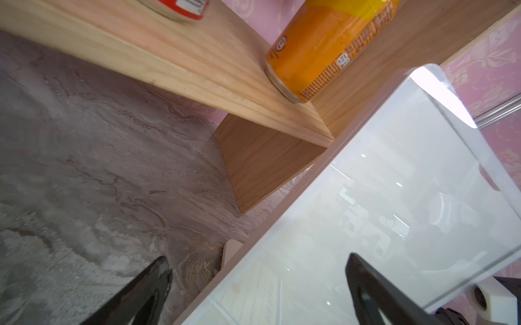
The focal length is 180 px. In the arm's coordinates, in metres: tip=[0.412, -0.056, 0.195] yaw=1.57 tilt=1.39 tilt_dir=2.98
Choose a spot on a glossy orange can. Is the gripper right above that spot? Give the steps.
Glossy orange can: at (330, 29)
Where the gripper would land: (141, 322)
Offset right in the image ≈ -0.008 m (as if seen from straight overhead; perspective puts the point's pixel right of the landing spot)
Offset up in the image ≈ 0.134 m
Image right, in the arm's axes = (cos(yaw), sin(yaw)) = (cos(1.57), sin(1.57)) = (0.001, 1.000)
Image up, in the arm's axes = (-sin(yaw), cos(yaw)) = (-1.000, 0.001)
Move = offset right · image right + offset up · image up = -0.008 · (0.001, 1.000) + 0.134 · (-1.000, 0.001) = (-0.134, -0.008) m
New position = tip + move = (0.412, -0.056) + (-0.134, -0.008) = (0.278, -0.064) m
Length of the move = √((-0.134)² + (-0.008)²) = 0.134 m
Lined up (within 0.02 m)? 0.134 ≥ 0.02, so no
